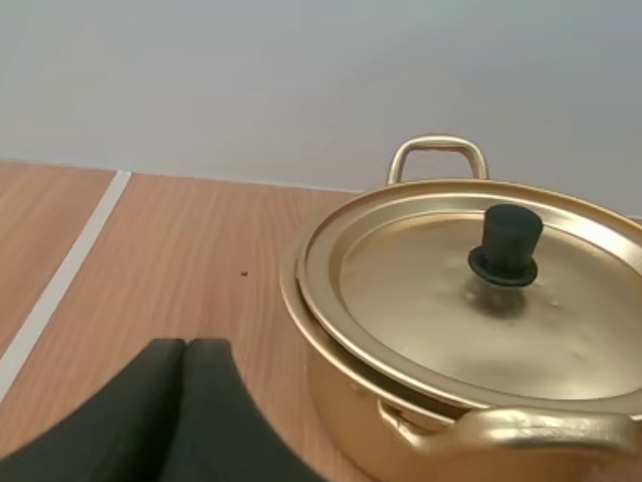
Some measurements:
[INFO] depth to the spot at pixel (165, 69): 447 mm
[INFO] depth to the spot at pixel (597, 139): 470 mm
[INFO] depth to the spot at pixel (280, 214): 462 mm
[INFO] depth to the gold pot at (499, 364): 240 mm
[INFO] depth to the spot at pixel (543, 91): 451 mm
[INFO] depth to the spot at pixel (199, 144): 480 mm
